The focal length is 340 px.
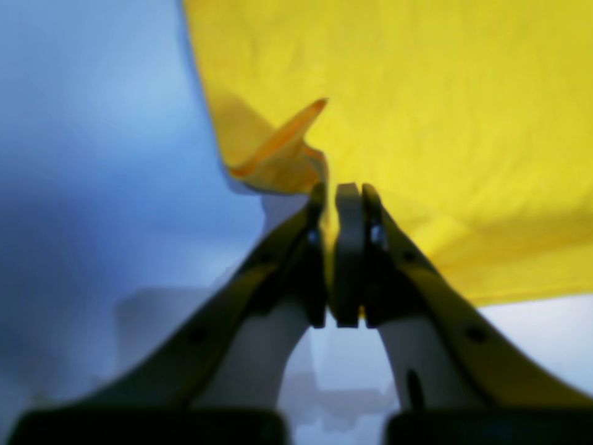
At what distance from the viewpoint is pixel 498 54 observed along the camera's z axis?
0.154 meters

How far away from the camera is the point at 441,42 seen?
0.154 meters

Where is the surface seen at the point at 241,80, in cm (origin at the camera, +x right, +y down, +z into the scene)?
(-2.4, -6.5, 15.8)

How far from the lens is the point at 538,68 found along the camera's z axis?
0.504 feet

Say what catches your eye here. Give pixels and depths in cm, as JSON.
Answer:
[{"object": "t-shirt", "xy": [495, 123], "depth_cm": 15.5}]

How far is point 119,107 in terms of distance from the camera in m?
0.163

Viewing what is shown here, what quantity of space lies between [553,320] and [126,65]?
26.3 centimetres

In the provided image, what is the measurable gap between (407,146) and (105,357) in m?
0.180

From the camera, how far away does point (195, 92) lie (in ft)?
0.530

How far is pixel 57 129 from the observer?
0.164 meters

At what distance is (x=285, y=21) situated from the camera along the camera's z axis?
6.15 inches

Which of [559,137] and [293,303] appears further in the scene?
[559,137]

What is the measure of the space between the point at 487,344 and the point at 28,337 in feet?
0.672

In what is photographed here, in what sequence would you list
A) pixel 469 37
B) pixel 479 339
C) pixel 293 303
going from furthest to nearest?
pixel 469 37
pixel 293 303
pixel 479 339

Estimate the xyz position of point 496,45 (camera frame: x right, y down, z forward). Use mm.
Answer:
(98, -87, 153)

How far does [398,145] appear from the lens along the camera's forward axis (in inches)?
6.22

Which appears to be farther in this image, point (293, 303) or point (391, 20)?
point (391, 20)

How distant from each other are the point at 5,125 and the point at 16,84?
18 mm
